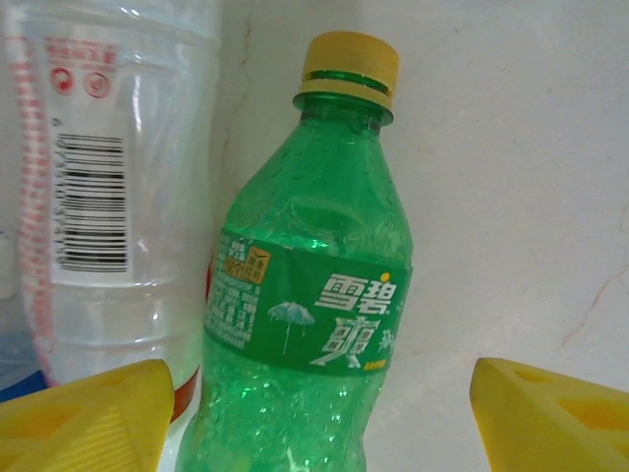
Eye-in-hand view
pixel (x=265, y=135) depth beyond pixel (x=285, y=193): 5 centimeters
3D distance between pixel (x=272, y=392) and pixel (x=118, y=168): 7 centimeters
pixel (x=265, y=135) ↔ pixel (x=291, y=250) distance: 7 centimeters
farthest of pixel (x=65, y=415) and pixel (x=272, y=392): pixel (x=272, y=392)
